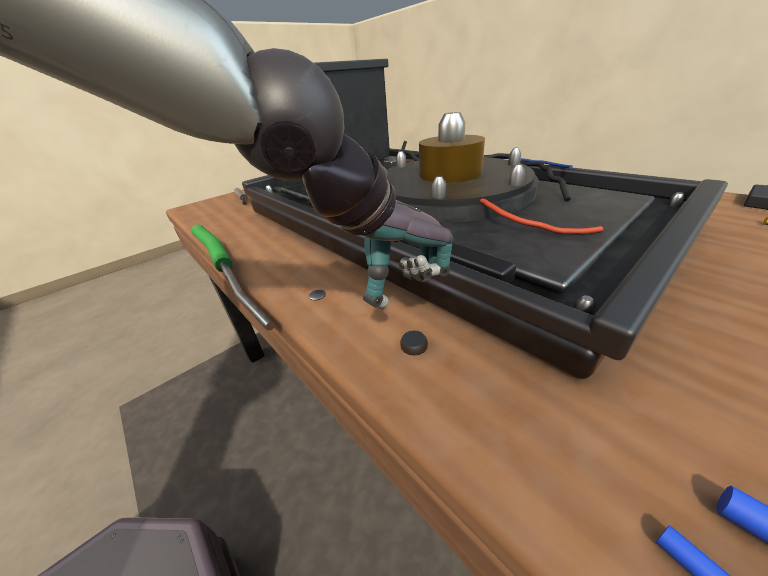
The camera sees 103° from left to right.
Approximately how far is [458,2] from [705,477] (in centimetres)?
303.9

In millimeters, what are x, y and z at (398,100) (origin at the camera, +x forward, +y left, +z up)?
(3049, -144, 1862)

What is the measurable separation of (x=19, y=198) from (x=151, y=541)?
8.467ft

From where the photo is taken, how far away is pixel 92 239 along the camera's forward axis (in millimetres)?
2353

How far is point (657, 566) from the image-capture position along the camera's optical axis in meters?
0.233

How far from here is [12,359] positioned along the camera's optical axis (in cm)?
171.1

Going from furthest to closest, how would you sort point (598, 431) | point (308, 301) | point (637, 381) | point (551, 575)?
point (308, 301), point (637, 381), point (598, 431), point (551, 575)

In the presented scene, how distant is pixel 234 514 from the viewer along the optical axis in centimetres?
97.6

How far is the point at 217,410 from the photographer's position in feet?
4.285

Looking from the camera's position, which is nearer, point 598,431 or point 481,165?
point 598,431

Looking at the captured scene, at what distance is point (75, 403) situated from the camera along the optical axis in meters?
1.412

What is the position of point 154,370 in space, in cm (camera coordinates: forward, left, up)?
(154.4, 115.4, -41.5)

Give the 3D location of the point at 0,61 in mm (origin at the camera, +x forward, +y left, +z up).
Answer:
(1799, 2246, 1327)

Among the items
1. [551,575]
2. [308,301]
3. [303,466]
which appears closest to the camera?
[551,575]

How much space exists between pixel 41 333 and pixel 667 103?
391.6 centimetres

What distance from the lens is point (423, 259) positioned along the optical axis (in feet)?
1.067

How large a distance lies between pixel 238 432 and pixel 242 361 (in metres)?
0.403

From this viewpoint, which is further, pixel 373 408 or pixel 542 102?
pixel 542 102

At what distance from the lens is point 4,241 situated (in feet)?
6.762

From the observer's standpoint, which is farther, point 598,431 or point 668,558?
point 598,431

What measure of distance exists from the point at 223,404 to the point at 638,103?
273.5 centimetres

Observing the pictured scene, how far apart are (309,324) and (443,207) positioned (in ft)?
1.120

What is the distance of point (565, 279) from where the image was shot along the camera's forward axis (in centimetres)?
42.1
